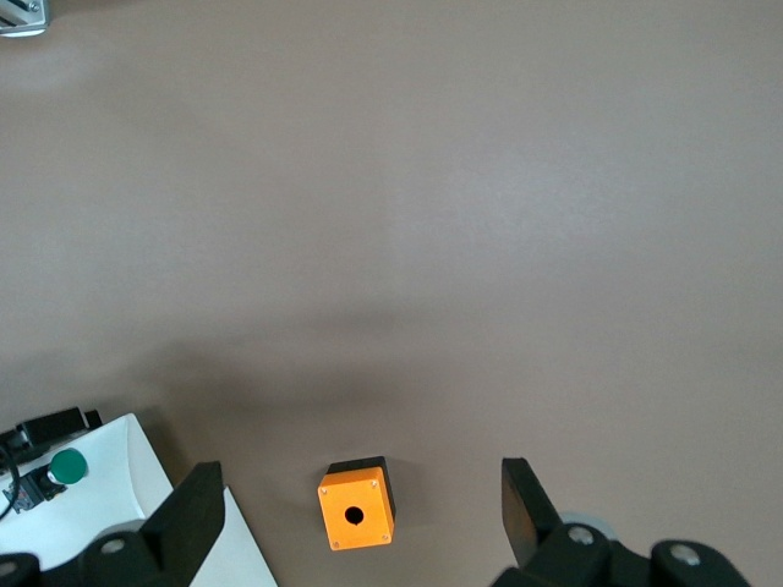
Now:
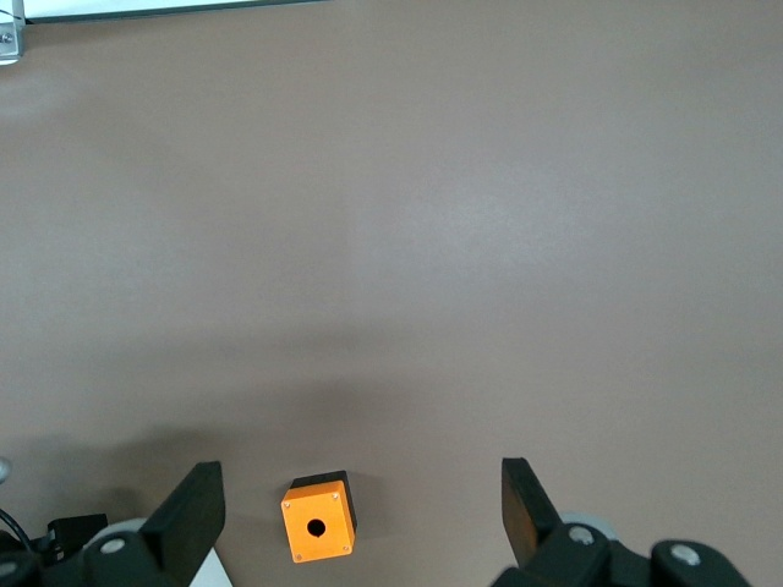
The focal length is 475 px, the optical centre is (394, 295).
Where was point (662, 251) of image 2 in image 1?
[738, 221]
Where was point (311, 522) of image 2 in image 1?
[349, 510]
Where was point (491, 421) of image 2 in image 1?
[540, 407]
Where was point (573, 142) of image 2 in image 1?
[637, 100]
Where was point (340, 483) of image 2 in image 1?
[379, 470]
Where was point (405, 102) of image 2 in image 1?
[448, 60]
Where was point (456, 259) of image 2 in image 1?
[504, 233]
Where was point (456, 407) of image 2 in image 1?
[503, 392]
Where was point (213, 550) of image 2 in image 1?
[249, 534]
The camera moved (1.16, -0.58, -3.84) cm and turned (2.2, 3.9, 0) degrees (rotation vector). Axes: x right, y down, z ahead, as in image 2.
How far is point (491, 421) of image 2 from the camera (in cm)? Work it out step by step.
In image 1: (540, 407)
Lens distortion: small
Corrected for the turn = (540, 407) rotated by (-2.2, -3.9, 0) degrees = (507, 424)
Parallax in x = 507 - 491 = 16 px
Pixels from centre = 507 - 394 = 113 px
Depth = (focal length * move right - pixels from centre * move ahead) / parallax = (475 * 1.16 - 113 * (-3.84)) / 16 = (551 - (-433.92)) / 16 = 984.92 / 16 = 61.6 cm
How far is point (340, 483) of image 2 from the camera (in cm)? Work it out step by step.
In image 1: (379, 470)
Lens distortion: small
Corrected for the turn = (379, 470) rotated by (-2.2, -3.9, 0) degrees = (346, 492)
Parallax in y = 492 - 483 = 9 px, too small to triangulate
Depth ≈ 58.7 cm
